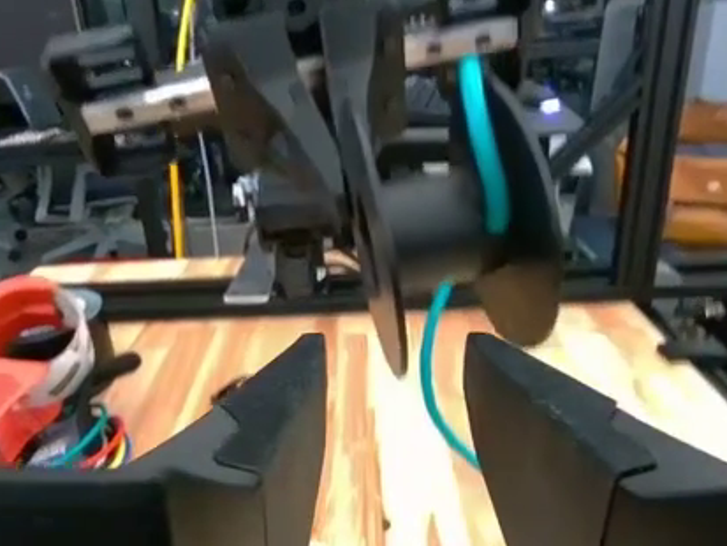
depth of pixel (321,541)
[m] Estimated at 0.362 meters.
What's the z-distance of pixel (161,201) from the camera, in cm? About 226.4 centimeters.
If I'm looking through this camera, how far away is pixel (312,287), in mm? The depth is 644 millimeters.
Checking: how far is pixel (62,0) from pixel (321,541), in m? It's about 3.492 meters.
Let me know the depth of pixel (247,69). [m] 0.185 meters, roughly.
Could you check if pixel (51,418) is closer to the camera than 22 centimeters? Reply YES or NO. NO.
